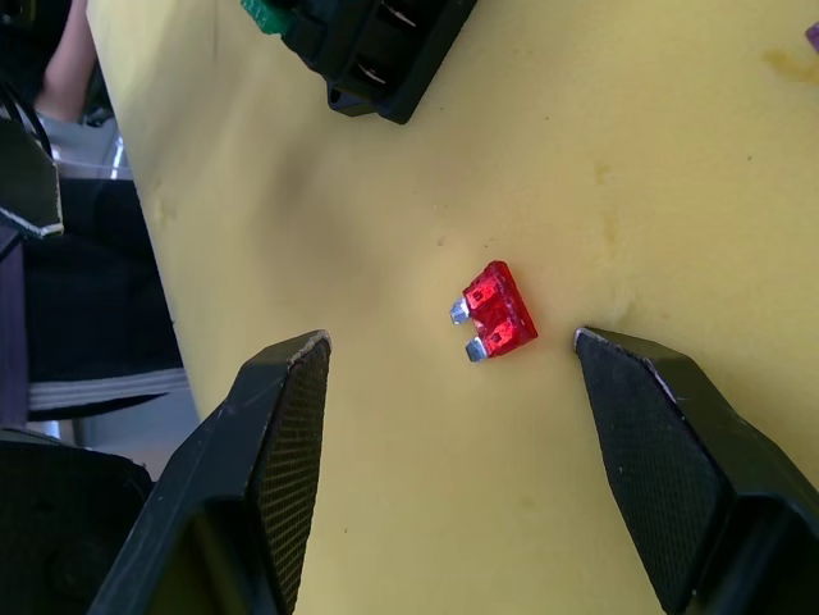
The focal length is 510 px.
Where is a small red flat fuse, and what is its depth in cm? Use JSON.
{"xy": [495, 311], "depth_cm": 11.0}
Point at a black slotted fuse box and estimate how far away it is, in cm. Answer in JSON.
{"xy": [373, 44], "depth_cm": 12.4}
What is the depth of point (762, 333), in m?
0.076
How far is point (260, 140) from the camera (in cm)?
19.3
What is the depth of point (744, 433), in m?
0.065
